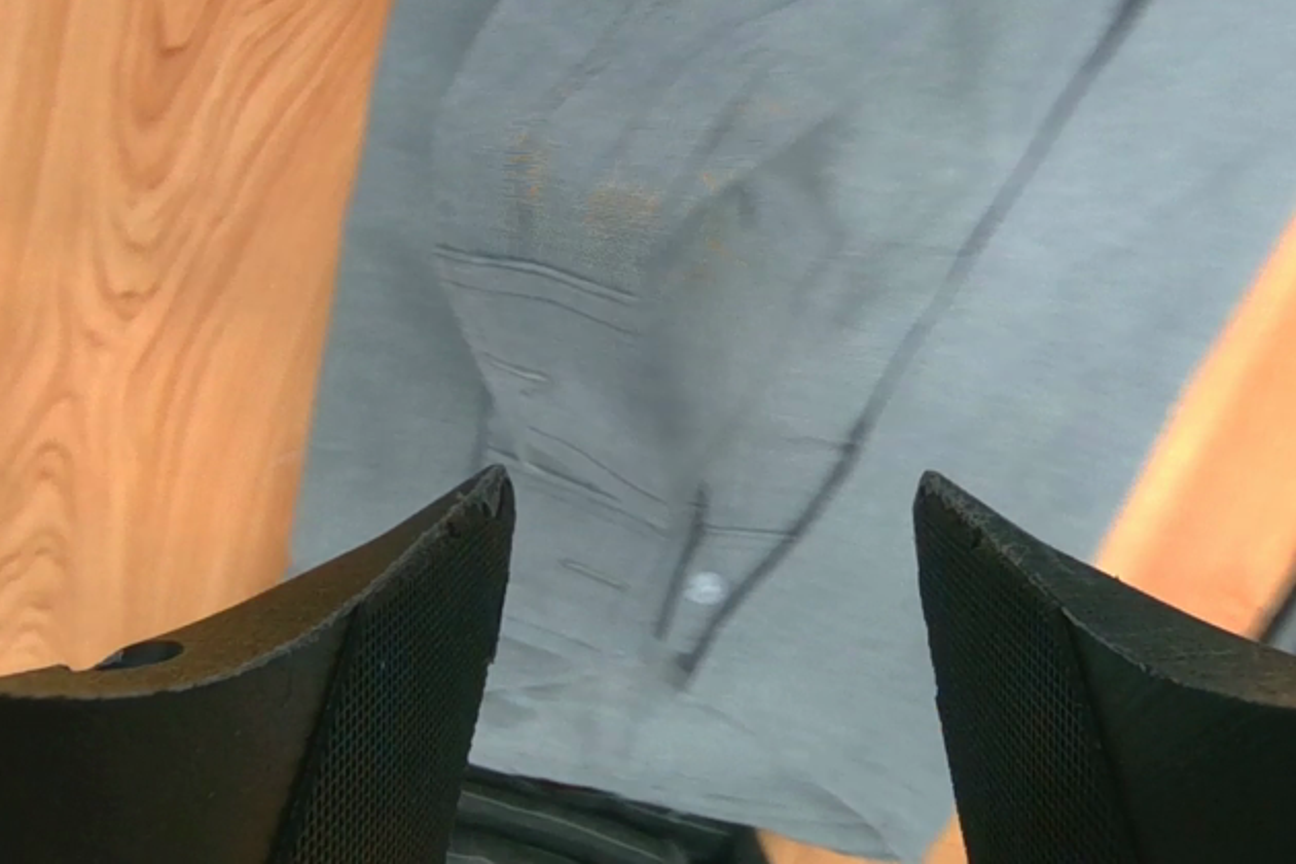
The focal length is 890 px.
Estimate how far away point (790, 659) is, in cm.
28.5
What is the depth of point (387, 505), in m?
0.26
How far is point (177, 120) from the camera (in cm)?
24.2
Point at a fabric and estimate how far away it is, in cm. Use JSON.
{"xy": [846, 153], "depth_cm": 24.4}
